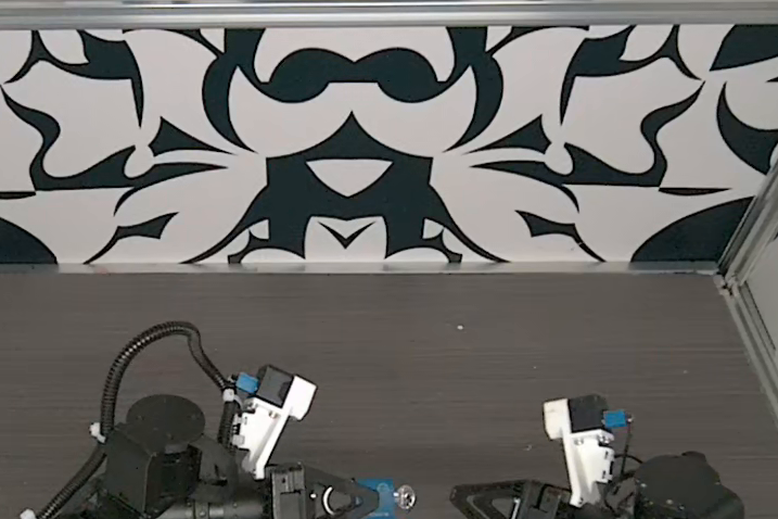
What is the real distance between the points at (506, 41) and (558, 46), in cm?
6.5
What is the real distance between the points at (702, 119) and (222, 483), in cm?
86.2
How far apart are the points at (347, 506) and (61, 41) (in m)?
0.69
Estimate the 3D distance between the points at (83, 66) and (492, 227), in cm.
61.6
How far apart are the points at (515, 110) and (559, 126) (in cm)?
6.9
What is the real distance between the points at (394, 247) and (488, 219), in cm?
14.7
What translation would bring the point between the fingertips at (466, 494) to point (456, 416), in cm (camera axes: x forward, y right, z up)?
-6.2, -2.0, 7.5
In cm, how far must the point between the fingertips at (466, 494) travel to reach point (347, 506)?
11.8
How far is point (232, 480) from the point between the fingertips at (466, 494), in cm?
22.1
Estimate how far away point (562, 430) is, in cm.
68.6
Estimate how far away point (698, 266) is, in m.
1.29
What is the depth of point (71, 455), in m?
0.59
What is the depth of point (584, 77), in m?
1.05
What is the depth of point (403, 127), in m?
1.10
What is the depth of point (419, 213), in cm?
122.9
